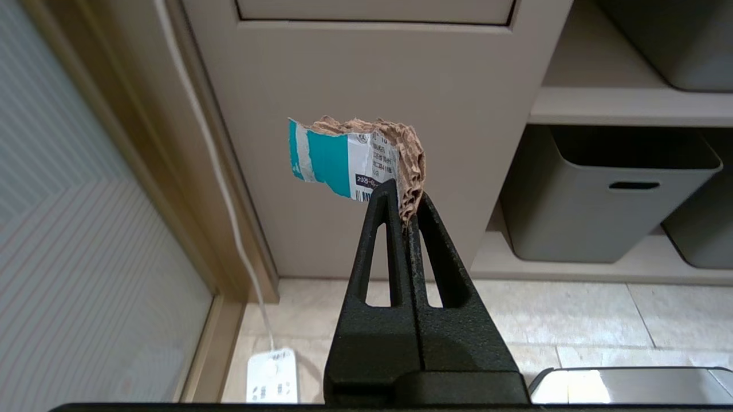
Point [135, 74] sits 40.5 cm from the camera.
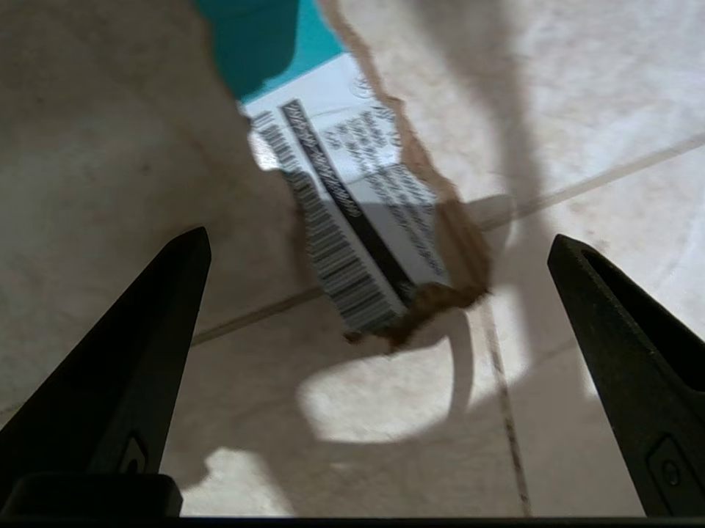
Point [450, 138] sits 13.0 cm from the camera.
